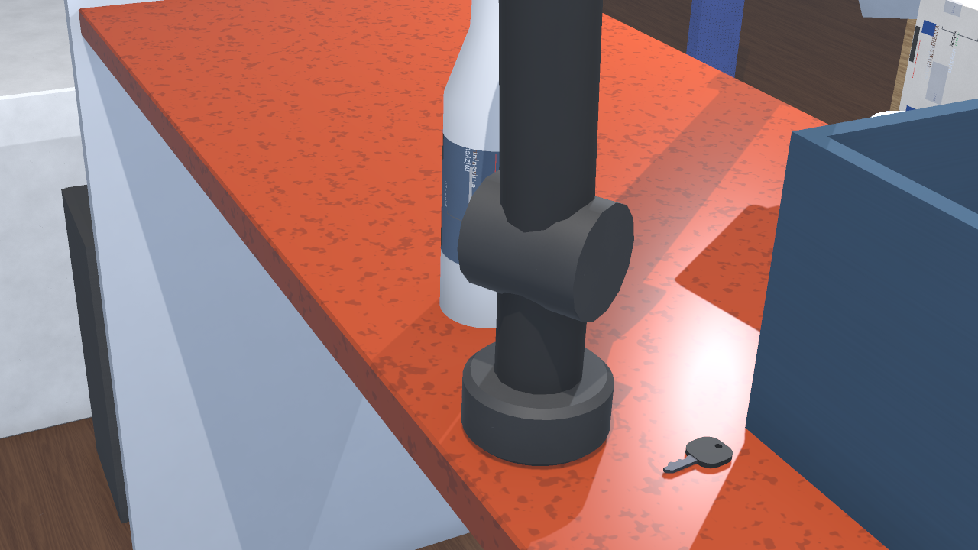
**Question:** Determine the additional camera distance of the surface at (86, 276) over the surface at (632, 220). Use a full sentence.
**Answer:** The camera's distance to the surface at (86, 276) is greater than its distance to the surface at (632, 220) by 113.7 centimetres.

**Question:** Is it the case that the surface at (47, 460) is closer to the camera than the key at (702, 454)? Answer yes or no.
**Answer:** no

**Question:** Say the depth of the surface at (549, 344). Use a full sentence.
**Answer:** Along the camera's viewing axis, the surface at (549, 344) is 61.9 centimetres out.

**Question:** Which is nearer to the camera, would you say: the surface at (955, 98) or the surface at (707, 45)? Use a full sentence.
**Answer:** Between the surface at (955, 98) and the surface at (707, 45), the one that comes first in depth is the surface at (955, 98).

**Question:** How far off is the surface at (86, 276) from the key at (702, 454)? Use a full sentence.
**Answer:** The straight-line distance between the key at (702, 454) and the surface at (86, 276) is 129.8 centimetres.

